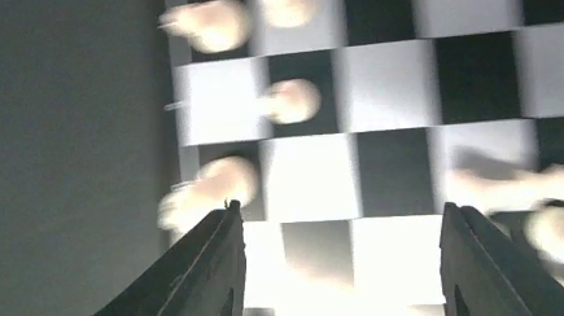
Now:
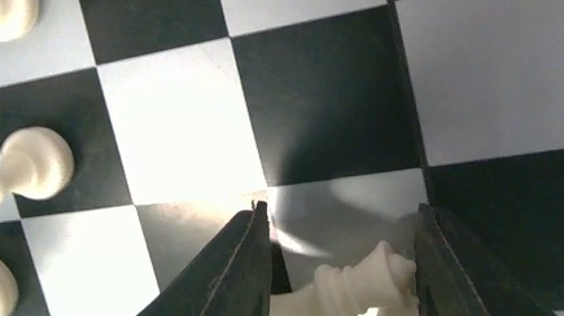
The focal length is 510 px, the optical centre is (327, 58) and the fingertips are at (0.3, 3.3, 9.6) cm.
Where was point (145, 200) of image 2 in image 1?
[361, 129]
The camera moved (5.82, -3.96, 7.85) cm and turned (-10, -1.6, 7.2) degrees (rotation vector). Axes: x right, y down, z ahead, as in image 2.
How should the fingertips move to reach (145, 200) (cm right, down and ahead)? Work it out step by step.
Match in image 1: (361, 129)
Lens distortion: small
Corrected for the turn = (361, 129) rotated by (10, 1.6, -7.2) degrees = (378, 34)
Parallax in x = 378 - 145 = 233 px
Pixels from centre = 378 - 327 = 51 px
Depth = (focal length * move right - pixels from centre * move ahead) / parallax = (510 * 5.82 - 51 * 7.85) / 233 = (2968.2 - 400.35) / 233 = 2567.85 / 233 = 11.0 cm
Right of the camera = (x - centre x) * depth / focal length = (145 - 327) * 11.0 / 510 = -3.9 cm
Down from the camera = (y - centre y) * depth / focal length = (200 - 58) * 11.0 / 510 = 3.1 cm
From the fingertips = (right, down, depth) - fingertips = (-3.9, 3.1, 11.0) - (0.3, 3.3, 9.6) = (-4.2, -0.2, 1.4) cm
Is that point where the fingertips would close? maybe
